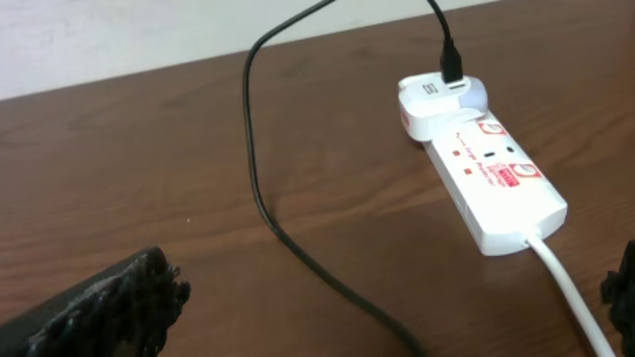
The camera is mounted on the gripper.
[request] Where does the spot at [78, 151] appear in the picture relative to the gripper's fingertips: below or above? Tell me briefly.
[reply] The spot at [78, 151] appears above the gripper's fingertips in the picture.
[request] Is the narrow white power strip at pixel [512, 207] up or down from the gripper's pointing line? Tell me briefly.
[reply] Shift down.
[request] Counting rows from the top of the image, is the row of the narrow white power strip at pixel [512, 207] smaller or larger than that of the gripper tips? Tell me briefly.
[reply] The row number is smaller for the narrow white power strip at pixel [512, 207].
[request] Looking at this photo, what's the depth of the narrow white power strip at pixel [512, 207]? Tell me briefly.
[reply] Somewhere near 281 mm.
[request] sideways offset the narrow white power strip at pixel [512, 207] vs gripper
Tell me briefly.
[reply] 80 mm right or so.
